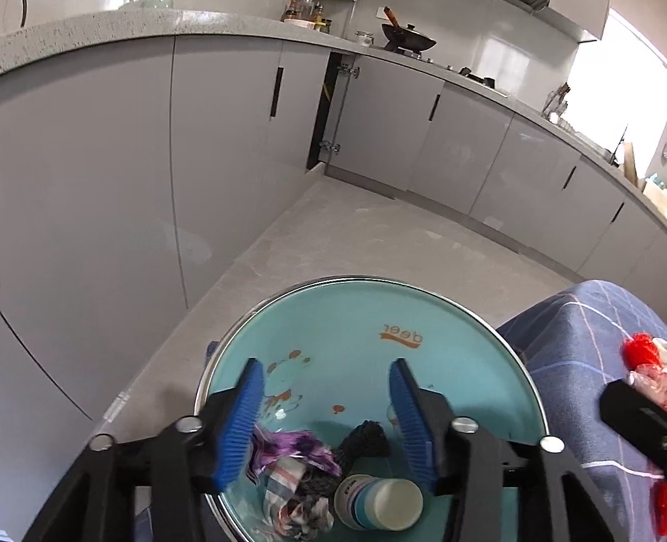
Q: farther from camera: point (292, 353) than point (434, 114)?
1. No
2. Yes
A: 1. No
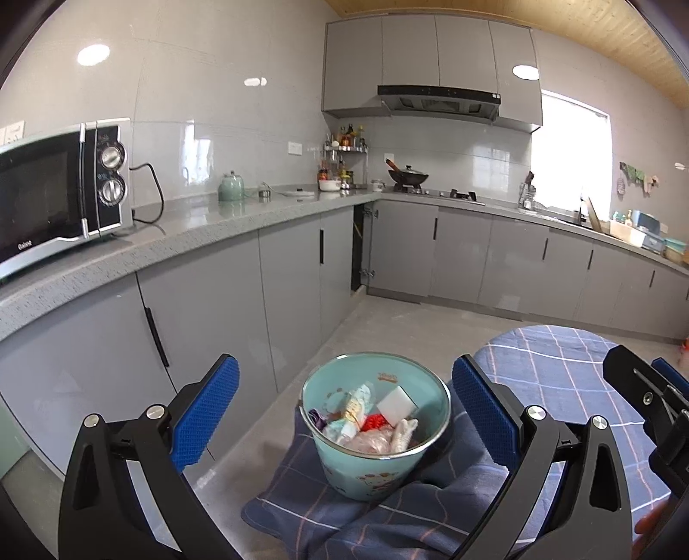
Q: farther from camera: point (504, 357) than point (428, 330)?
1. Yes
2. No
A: 2. No
